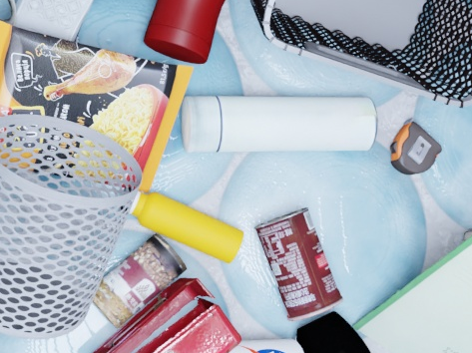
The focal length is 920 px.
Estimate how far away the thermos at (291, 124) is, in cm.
108.9
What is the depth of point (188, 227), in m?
1.04
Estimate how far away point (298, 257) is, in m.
1.06
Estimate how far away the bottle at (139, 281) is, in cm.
104.5
